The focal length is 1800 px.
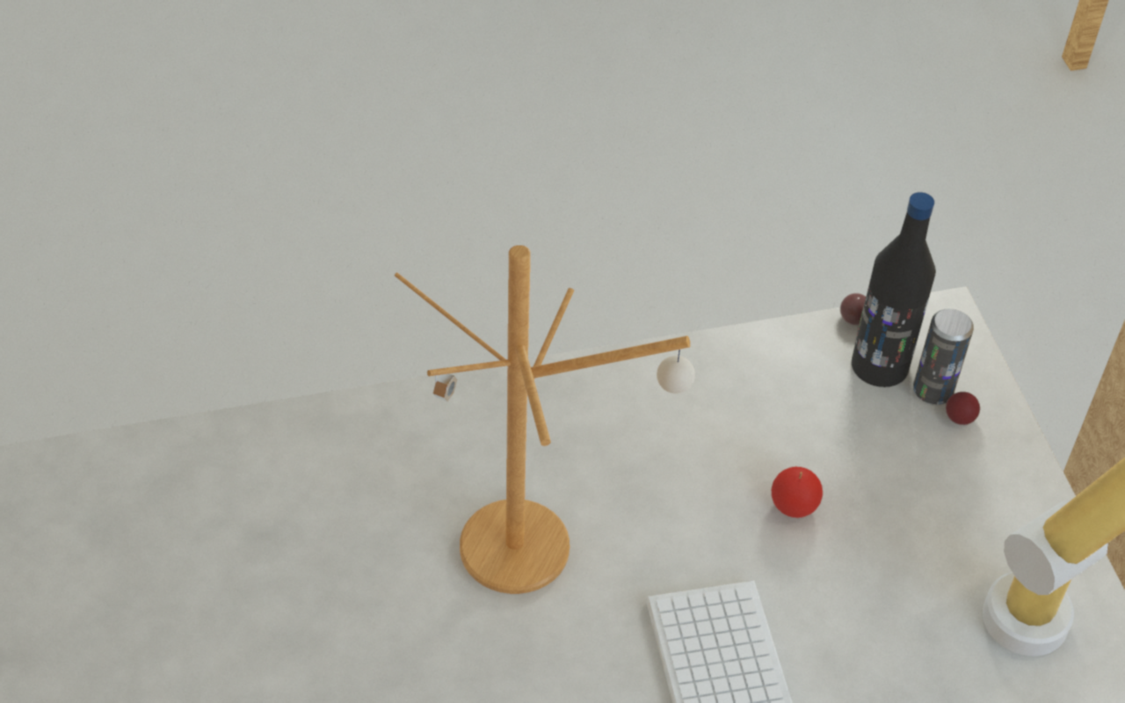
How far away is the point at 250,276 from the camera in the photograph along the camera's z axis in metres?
3.29

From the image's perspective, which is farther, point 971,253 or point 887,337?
point 971,253

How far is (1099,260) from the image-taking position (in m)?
3.39

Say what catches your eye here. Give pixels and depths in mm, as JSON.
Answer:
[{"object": "nut", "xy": [445, 387], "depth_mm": 1828}]

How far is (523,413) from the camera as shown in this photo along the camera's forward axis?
1.94 m

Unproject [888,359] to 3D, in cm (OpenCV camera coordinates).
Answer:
(41.4, 1.1, 228.4)

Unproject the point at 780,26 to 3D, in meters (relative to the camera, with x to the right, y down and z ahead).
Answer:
(0.463, -0.688, 3.805)

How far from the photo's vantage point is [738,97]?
11.994ft

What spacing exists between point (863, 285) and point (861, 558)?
4.095 ft

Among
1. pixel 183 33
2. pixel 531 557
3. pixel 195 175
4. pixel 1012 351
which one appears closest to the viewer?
pixel 531 557

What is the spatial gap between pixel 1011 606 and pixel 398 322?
146.7 centimetres

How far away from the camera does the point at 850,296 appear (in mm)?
2373

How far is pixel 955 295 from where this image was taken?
95.83 inches

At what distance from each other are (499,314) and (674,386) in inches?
55.91

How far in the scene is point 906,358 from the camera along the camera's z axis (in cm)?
229.1

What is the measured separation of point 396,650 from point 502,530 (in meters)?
0.20

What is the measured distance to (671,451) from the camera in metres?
2.25

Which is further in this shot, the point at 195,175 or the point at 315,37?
the point at 315,37
